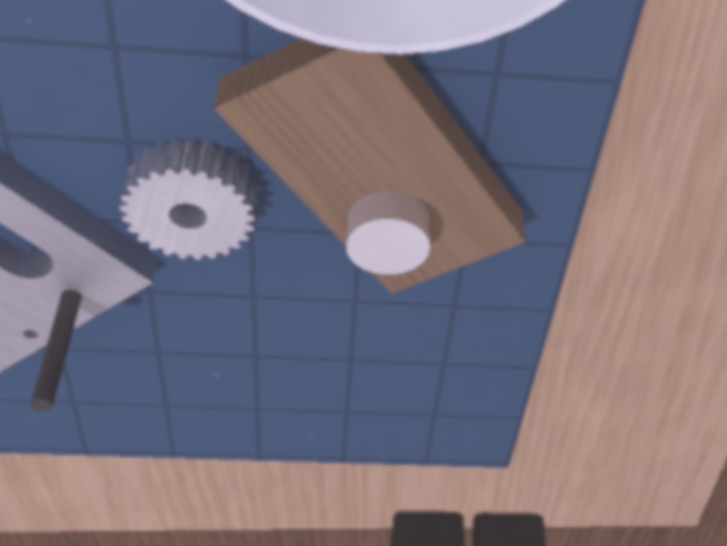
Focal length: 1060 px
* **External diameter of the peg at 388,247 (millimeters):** 31
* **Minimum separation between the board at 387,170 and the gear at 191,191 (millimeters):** 17
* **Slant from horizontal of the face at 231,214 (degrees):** 0
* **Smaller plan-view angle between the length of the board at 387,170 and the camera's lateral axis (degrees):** 57
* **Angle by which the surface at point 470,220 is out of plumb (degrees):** 90
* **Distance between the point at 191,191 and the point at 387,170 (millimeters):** 74
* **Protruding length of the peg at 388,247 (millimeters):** 14
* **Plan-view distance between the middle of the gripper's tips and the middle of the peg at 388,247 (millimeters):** 173
